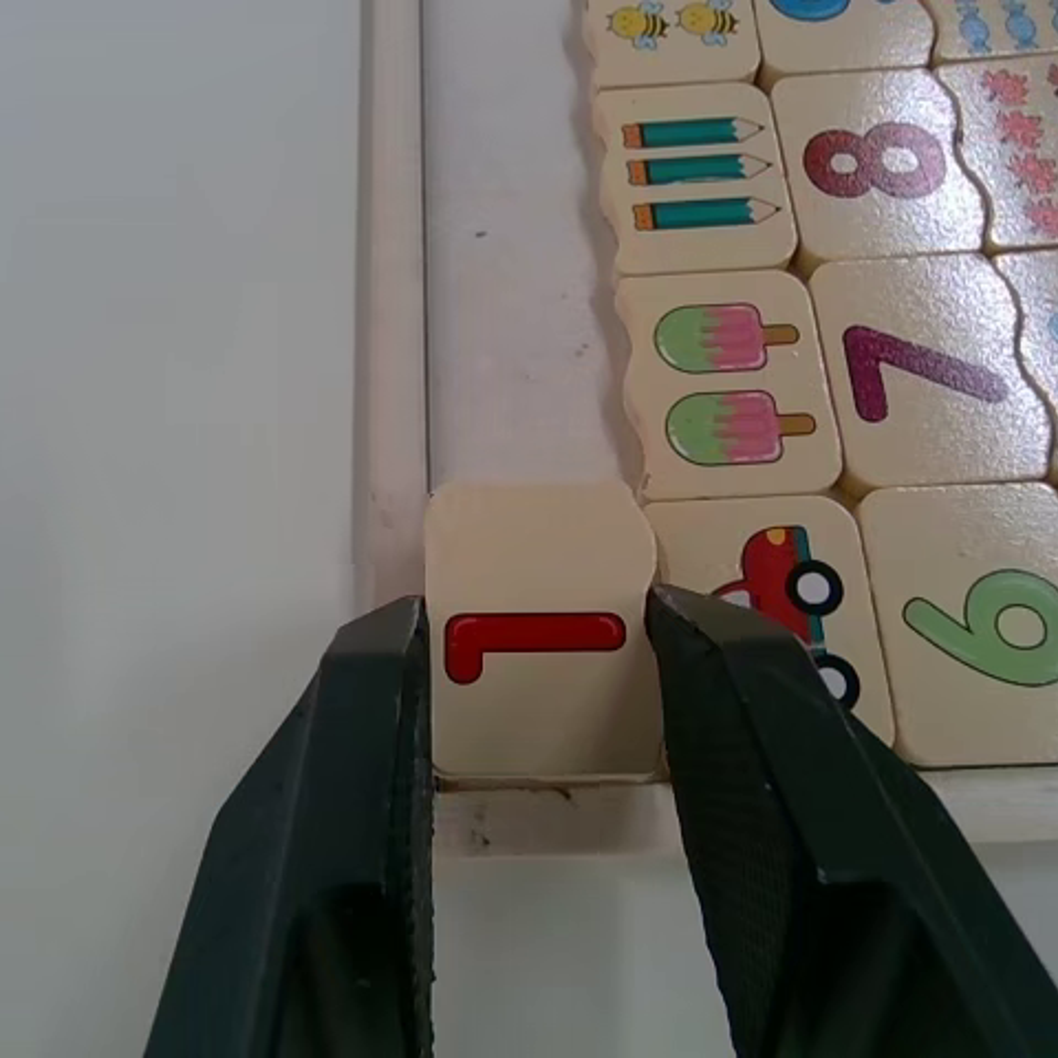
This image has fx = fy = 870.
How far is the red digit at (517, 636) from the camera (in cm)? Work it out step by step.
True size ~ 2.1 cm
Edges: (444, 653), (613, 615)
Size in pixels = sqrt((613 - 444)**2 + (653 - 615)**2) = 173 px
Distance = focal length * true size / size in pixels = 870 * 2.1 / 173 = 10.6 cm
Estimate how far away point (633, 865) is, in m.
0.099
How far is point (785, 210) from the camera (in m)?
0.127
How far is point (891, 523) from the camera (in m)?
0.110
